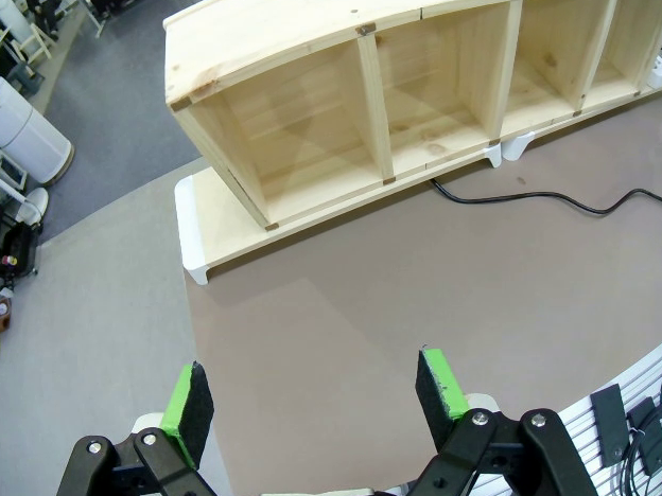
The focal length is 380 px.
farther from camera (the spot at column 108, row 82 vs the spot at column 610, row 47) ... The spot at column 108, row 82.
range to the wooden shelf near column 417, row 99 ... 0.61 meters.
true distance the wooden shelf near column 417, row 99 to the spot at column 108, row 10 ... 4.27 meters.
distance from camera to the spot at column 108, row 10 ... 3.10 meters.
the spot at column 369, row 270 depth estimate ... 0.59 meters.
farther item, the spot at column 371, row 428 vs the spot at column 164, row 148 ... The spot at column 164, row 148.
